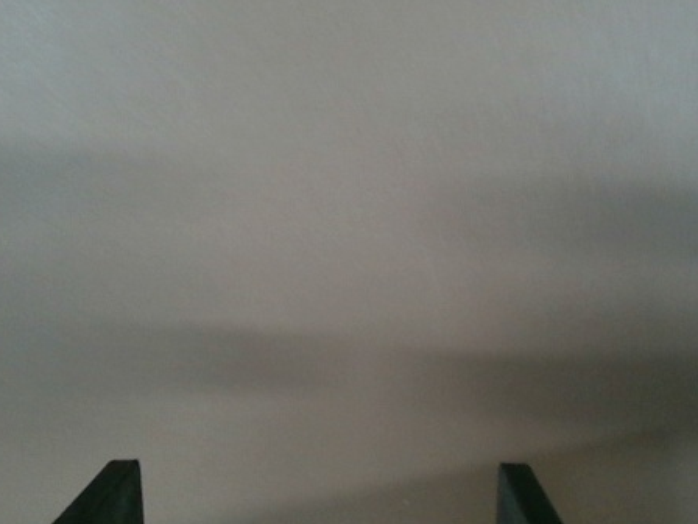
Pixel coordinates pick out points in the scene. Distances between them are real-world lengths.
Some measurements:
the point at <167, 47> to the point at <376, 504> dist	241 millimeters.
viewer distance to the point at <299, 312>	287 millimeters.
the point at <167, 47> distance from lens	262 millimeters.
